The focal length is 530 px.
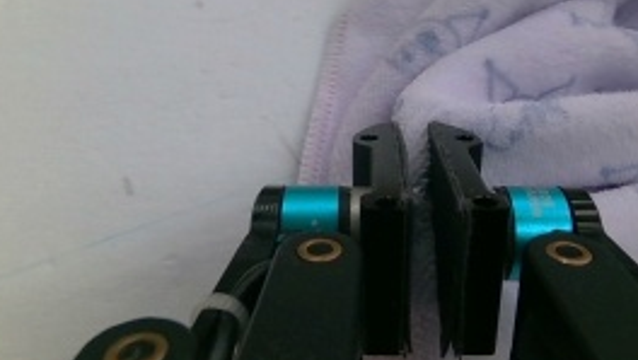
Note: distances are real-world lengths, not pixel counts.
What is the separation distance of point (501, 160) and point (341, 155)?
0.138 feet

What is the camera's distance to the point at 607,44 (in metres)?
0.15

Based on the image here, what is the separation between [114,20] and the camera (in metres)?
0.16

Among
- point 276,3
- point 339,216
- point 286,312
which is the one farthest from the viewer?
point 276,3

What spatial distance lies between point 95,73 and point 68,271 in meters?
0.06

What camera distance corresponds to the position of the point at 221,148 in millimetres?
146

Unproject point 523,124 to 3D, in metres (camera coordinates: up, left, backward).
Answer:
(0.014, -0.050, -0.125)

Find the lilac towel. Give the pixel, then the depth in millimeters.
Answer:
[619,61], 155 millimeters

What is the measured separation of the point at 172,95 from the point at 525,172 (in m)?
0.10

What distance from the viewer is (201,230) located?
132mm

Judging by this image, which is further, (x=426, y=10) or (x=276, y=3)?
(x=276, y=3)

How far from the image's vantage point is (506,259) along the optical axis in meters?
0.08

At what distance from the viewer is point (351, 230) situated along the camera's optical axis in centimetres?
8.4

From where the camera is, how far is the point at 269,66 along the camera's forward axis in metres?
0.17

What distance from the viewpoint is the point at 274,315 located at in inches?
2.41

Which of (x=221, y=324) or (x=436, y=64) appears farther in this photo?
(x=436, y=64)

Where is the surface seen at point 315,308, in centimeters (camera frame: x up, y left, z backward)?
(-1.5, 0.0, -6.2)

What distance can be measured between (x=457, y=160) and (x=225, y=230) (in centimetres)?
6.6
